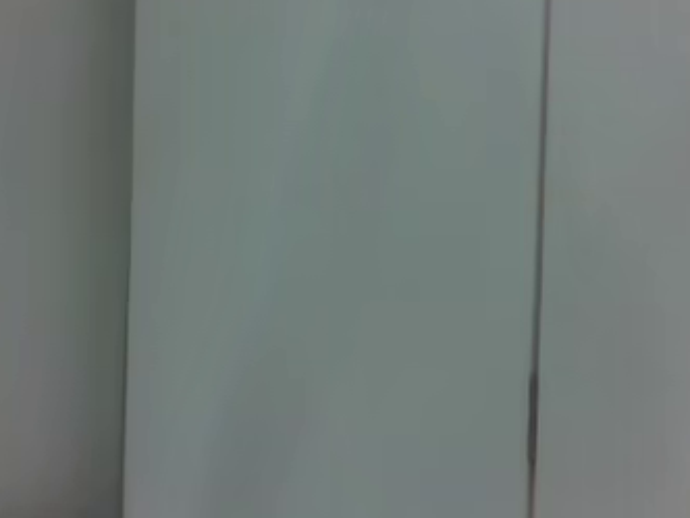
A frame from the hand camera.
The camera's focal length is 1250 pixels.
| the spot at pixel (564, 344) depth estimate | 0.649 m. |
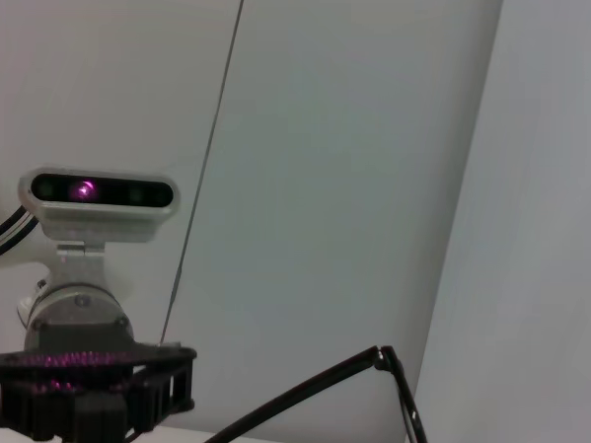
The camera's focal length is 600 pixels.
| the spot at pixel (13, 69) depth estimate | 0.664 m. |
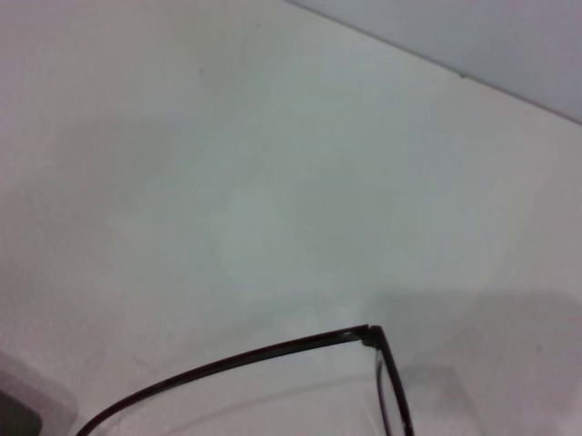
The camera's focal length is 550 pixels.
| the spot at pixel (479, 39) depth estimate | 0.319 m. |
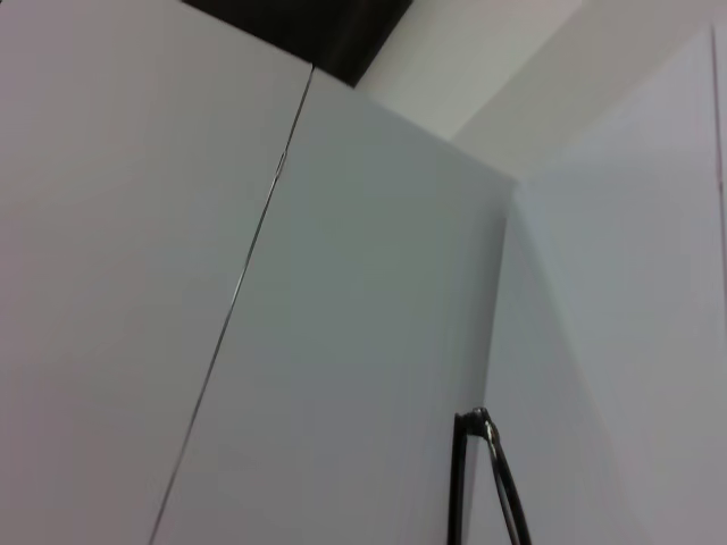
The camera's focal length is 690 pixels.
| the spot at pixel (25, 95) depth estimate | 0.672 m. |
